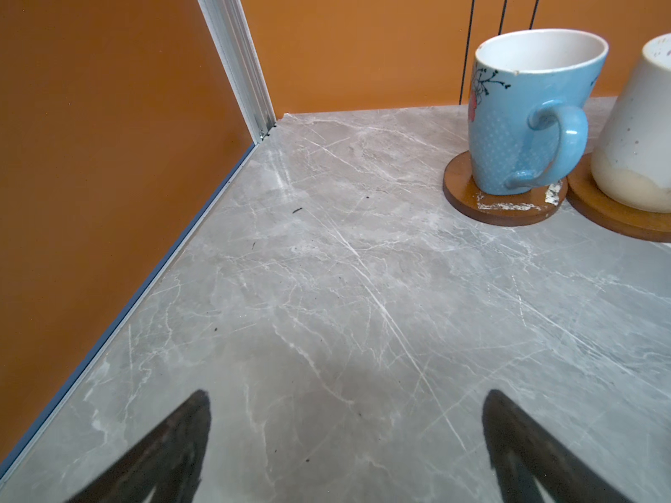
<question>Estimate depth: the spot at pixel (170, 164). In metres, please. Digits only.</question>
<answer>0.333</answer>
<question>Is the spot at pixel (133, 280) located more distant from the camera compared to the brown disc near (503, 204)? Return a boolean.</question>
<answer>True</answer>
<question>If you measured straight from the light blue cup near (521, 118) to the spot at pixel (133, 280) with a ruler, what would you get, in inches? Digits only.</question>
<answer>14.1</answer>
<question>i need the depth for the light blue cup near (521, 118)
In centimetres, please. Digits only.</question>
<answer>19.0</answer>
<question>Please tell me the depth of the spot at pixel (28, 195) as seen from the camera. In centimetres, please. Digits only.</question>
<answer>21.5</answer>
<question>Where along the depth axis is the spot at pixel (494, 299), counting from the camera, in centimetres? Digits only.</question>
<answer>20.5</answer>
